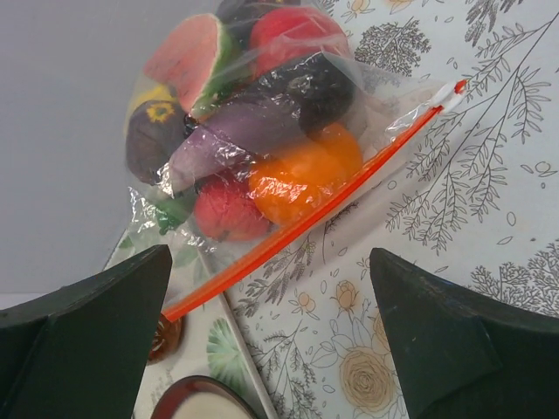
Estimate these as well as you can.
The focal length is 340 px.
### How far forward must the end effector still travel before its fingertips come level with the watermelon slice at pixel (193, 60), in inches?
6.0 inches.

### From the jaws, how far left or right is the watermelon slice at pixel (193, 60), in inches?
Roughly 2.2 inches to the left for the watermelon slice at pixel (193, 60).

